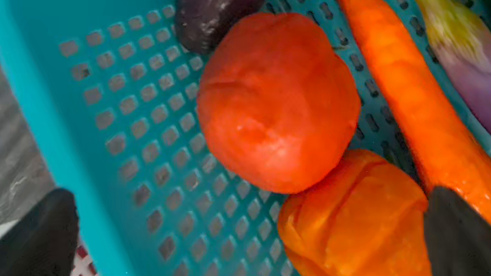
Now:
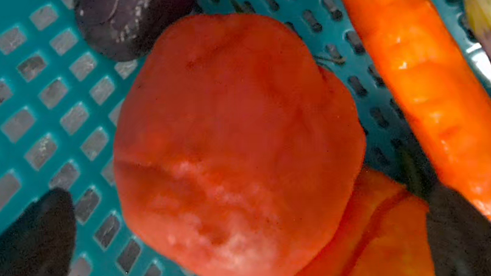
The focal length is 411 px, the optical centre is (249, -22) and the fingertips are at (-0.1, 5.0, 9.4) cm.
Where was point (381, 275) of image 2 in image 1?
[369, 198]
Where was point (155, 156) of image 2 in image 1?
[234, 76]
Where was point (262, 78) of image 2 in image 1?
[299, 39]
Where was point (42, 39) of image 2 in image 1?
[151, 29]
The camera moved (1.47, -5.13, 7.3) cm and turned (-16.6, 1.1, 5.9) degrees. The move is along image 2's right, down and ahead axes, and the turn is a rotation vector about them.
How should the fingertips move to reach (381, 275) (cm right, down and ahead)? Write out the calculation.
Match in image 1: (369, 198)
Lens distortion: small
Corrected for the turn = (369, 198) rotated by (16.6, -1.1, -5.9) degrees = (363, 50)
Disparity in y = 50 − 275 = -225 px
Pixels from centre = 50 − (-22) = 72 px
Depth = (focal length × move down − pixels from centre × move ahead) / disparity = (411 × (-5.13) − 72 × 7.3) / (-225) = (-2108.43 − 525.6) / (-225) = -2634.03 / (-225) = 11.7 cm
Right of the camera ≈ 3.7 cm
Down from the camera ≈ 7.9 cm
Offset = (right, down, depth) − fingertips = (3.7, 7.9, 11.7) − (-0.1, 5.0, 9.4) = (3.8, 2.9, 2.3) cm
Is that point where the fingertips would close? no
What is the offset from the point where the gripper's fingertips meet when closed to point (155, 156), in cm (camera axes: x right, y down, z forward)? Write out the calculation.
Match in image 1: (234, 76)
Lens distortion: small
Corrected for the turn = (234, 76) rotated by (16.6, -1.1, -5.9) degrees = (230, -43)
Disparity in y = -43 − 156 = -199 px
Pixels from centre = -43 − (-22) = -21 px
Depth = (focal length × move down − pixels from centre × move ahead) / disparity = (411 × (-5.13) − (-21) × 7.3) / (-199) = (-2108.43 − (-153.3)) / (-199) = -1955.13 / (-199) = 9.8 cm
Right of the camera ≈ -2.3 cm
Down from the camera ≈ 4.0 cm
Offset = (right, down, depth) − fingertips = (-2.3, 4.0, 9.8) − (-0.1, 5.0, 9.4) = (-2.2, -1.0, 0.4) cm
Is that point where the fingertips would close? maybe
